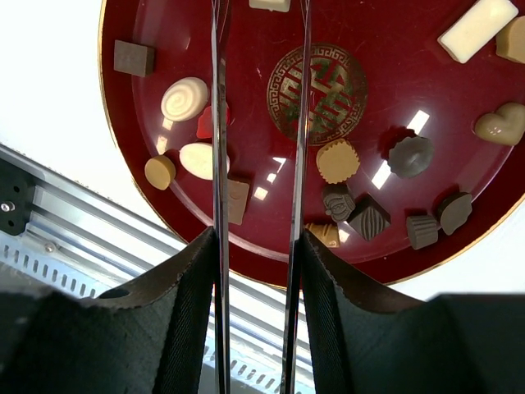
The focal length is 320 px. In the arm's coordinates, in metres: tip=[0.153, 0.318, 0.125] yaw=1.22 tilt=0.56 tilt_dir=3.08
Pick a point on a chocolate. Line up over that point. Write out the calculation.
Chocolate: at (340, 204)
Going straight down, the gripper lands at: (284, 173)
Offset right in the image: about 0.043 m
Offset up in the image: about -0.017 m
Image right, in the arm's axes = (cos(yaw), sin(yaw)) = (cos(1.22), sin(1.22)) = (0.344, 0.939)
Image up, in the arm's axes = (-sin(yaw), cos(yaw)) = (-0.939, 0.344)
Move = offset right * image right + offset up * image up = 0.043 * (0.344, 0.939) + (-0.017) * (-0.939, 0.344) = (0.031, 0.035) m
New position = tip + move = (0.153, 0.318) + (0.031, 0.035) = (0.184, 0.353) m
Distance to move = sqrt(0.031^2 + 0.035^2) = 0.047 m
Already lined up (within 0.02 m)? 0.047 >= 0.02, so no
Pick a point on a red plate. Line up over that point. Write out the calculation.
Red plate: at (378, 51)
Going straight down, the gripper lands at: (284, 173)
Offset right in the image: about 0.059 m
Offset up in the image: about 0.088 m
Image right, in the arm's axes = (cos(yaw), sin(yaw)) = (cos(1.22), sin(1.22)) = (0.344, 0.939)
Image up, in the arm's axes = (-sin(yaw), cos(yaw)) = (-0.939, 0.344)
Move = offset right * image right + offset up * image up = 0.059 * (0.344, 0.939) + 0.088 * (-0.939, 0.344) = (-0.062, 0.086) m
New position = tip + move = (0.153, 0.318) + (-0.062, 0.086) = (0.091, 0.404) m
Distance to move = sqrt((-0.062)^2 + 0.086^2) = 0.106 m
Already lined up (within 0.02 m)? 0.106 >= 0.02, so no
